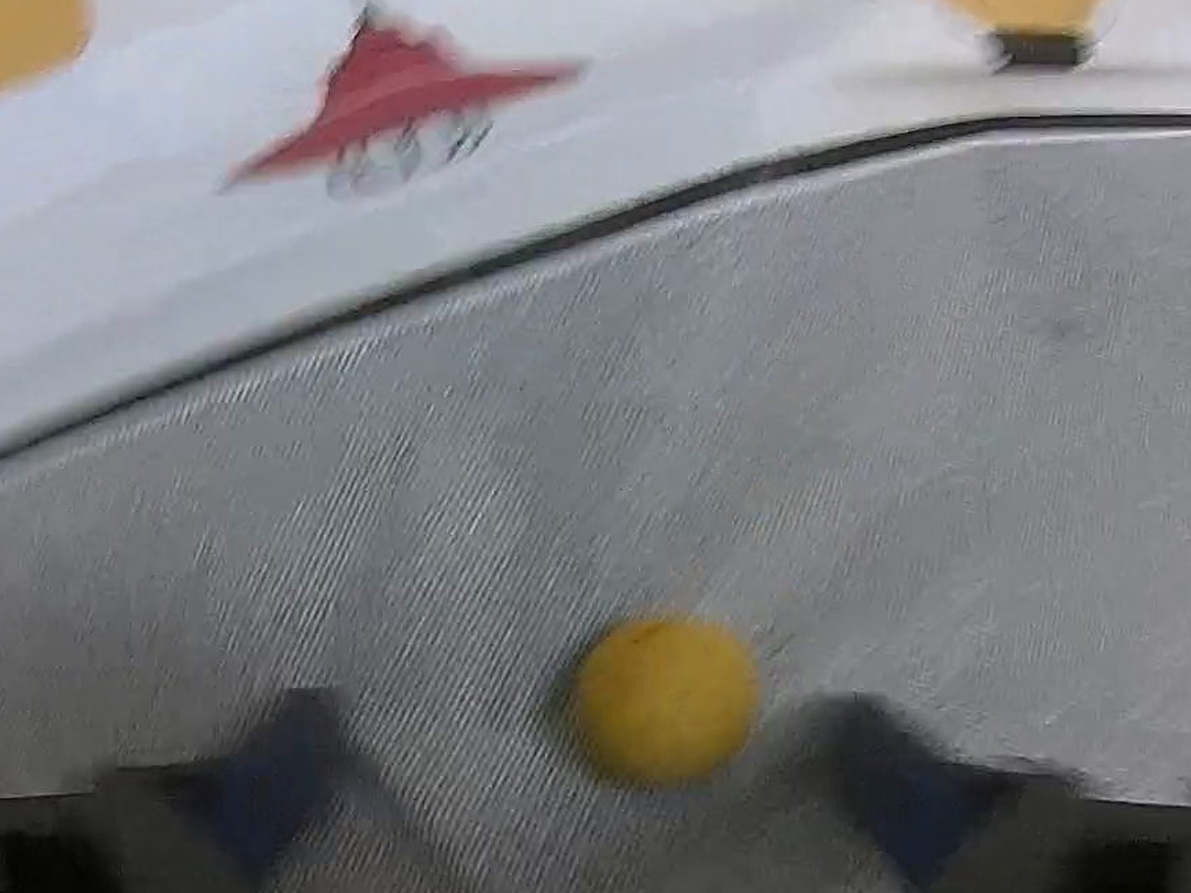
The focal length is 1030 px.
Question: Let's figure out how wide the small round yellow fruit is. (in centimetres) Roughly is fine.
Answer: 3

Question: What's the depth to the small round yellow fruit (centimetres)? Roughly is fine.
Answer: 14

